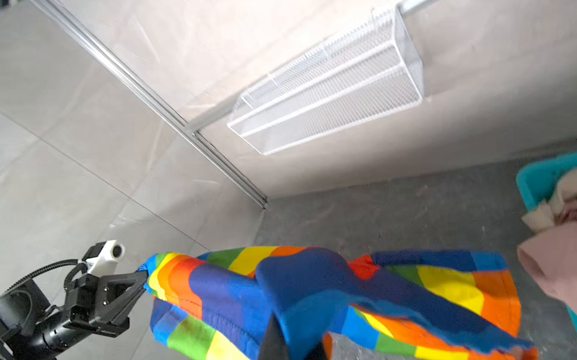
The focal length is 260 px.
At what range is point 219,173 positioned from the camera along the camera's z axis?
3.384ft

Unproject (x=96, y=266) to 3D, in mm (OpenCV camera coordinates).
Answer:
(-317, 132, 451)

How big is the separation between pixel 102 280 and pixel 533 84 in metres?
0.792

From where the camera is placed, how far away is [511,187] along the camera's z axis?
0.546 meters

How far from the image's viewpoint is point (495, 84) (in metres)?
0.468

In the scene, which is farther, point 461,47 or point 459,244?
point 459,244

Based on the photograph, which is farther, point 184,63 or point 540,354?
point 184,63

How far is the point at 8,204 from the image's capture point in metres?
0.610

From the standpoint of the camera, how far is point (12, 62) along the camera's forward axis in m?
0.629

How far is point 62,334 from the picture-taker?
15.09 inches

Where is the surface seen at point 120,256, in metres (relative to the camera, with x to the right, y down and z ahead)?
(-0.298, 0.126, 0.483)

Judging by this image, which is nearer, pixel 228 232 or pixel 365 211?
pixel 365 211

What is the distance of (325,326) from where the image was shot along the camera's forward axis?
0.079 m

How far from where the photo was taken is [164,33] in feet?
2.142

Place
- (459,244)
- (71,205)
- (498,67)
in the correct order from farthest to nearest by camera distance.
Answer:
(71,205) → (459,244) → (498,67)

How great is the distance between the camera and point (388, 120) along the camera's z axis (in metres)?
0.616

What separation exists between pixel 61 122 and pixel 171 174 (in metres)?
0.312

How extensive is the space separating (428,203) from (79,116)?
3.116ft

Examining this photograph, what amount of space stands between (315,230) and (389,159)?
1.008 ft

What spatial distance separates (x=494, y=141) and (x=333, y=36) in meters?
0.415

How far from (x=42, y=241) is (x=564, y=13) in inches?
43.19

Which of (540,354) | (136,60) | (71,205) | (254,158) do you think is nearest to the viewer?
(540,354)

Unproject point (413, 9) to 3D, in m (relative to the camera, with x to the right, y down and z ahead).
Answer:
(0.214, -0.275, 0.420)
